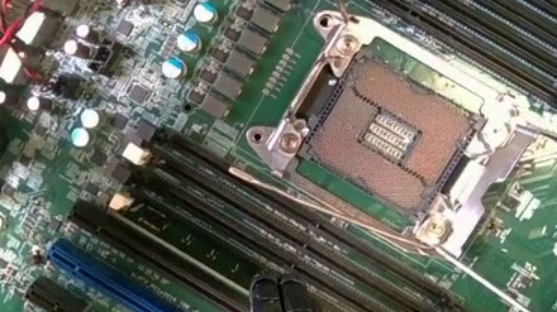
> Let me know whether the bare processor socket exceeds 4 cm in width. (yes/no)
yes
